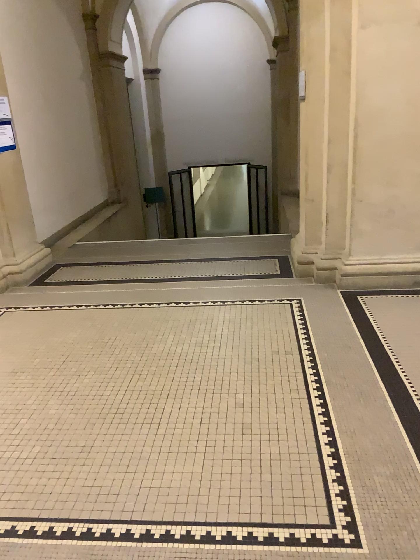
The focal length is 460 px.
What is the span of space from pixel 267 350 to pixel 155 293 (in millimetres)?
1486

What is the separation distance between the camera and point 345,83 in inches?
144

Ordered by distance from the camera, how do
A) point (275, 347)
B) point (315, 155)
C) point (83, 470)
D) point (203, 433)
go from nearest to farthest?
1. point (83, 470)
2. point (203, 433)
3. point (275, 347)
4. point (315, 155)

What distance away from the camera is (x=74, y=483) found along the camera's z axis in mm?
2105

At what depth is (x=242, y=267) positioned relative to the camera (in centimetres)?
475

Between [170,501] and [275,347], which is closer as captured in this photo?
[170,501]

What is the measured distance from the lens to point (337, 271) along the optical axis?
417cm

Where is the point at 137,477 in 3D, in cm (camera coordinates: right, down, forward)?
(-33, 93, 212)

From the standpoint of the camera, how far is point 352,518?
183 centimetres

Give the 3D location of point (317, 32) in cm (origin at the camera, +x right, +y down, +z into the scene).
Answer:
(88, -196, 378)

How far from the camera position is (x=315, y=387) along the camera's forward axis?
2680 millimetres

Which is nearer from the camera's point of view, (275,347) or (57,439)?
(57,439)

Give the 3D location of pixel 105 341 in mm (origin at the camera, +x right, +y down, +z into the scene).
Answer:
(-771, 499, 3443)

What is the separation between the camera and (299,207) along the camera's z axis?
4508 millimetres

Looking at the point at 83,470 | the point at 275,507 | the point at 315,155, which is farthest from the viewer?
the point at 315,155

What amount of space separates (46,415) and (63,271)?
2601 millimetres

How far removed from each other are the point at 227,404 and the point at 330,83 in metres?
2.74

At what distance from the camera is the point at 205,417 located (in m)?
2.50

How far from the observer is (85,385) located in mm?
2881

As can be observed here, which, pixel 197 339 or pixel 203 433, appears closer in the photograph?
pixel 203 433

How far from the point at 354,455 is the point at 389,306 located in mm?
1720

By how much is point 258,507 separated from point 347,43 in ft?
10.7

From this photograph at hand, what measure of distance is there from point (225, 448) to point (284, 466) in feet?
0.99
